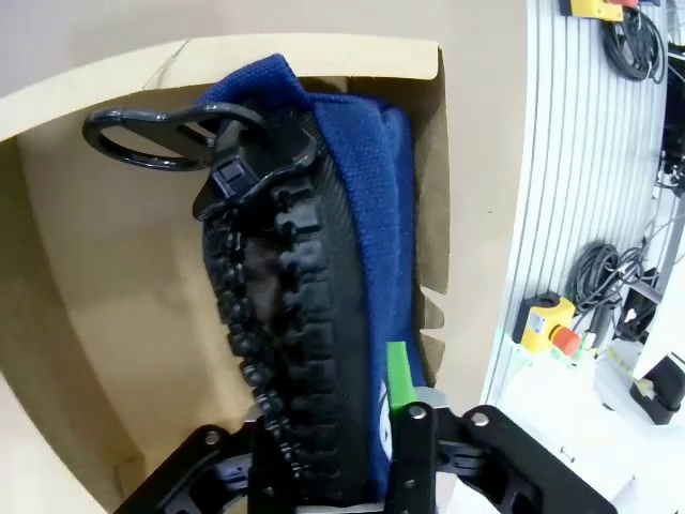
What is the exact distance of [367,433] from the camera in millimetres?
86

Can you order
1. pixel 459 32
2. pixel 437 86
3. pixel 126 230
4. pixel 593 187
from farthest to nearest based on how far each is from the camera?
pixel 593 187 → pixel 459 32 → pixel 126 230 → pixel 437 86

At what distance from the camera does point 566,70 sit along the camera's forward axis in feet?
1.362

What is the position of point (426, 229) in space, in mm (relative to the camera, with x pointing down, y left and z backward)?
(-14, -35, -161)

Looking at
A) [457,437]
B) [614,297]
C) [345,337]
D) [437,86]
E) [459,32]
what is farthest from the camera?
[614,297]

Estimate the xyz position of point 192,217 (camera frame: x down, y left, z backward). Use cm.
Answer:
(-2.3, 7.8, -18.9)

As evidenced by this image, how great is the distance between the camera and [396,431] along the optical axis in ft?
0.325

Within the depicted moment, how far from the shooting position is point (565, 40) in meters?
0.394

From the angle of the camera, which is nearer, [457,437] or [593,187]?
[457,437]

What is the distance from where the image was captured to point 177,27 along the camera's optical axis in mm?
149

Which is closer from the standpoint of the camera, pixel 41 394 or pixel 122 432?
pixel 41 394

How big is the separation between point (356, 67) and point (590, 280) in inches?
25.81

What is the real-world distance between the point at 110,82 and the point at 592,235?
69.6 cm

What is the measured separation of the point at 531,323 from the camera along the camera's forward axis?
1.771 feet

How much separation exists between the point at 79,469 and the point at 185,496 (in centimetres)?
11.1

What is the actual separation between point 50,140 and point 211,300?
125 mm

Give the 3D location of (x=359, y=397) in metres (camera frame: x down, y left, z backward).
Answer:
(0.030, -0.004, -0.083)

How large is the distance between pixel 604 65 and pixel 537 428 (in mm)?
598

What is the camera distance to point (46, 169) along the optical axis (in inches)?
5.76

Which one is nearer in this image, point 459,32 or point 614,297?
point 459,32

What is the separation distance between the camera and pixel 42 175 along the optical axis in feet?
0.479

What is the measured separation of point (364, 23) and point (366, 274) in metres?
0.167

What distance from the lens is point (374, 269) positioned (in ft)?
0.275
